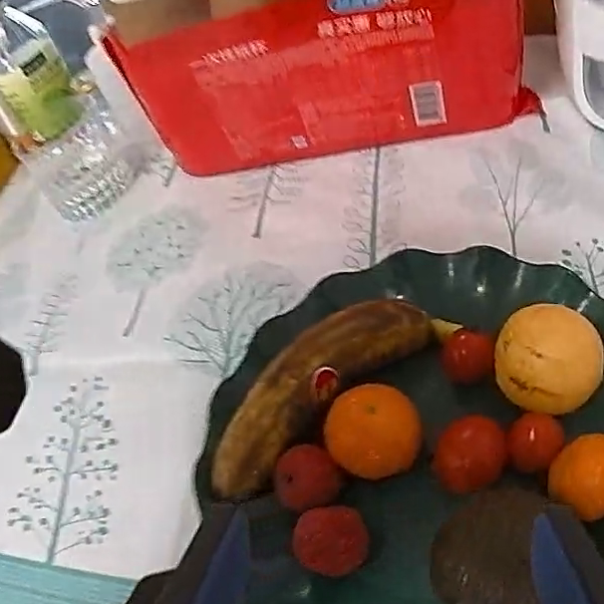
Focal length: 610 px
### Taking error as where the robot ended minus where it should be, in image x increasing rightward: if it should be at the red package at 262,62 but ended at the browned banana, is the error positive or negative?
positive

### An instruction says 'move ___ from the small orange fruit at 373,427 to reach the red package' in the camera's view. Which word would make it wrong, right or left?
right

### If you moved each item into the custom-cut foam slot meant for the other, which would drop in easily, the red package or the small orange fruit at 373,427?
the small orange fruit

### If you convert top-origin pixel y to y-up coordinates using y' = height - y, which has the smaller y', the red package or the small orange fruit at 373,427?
the small orange fruit

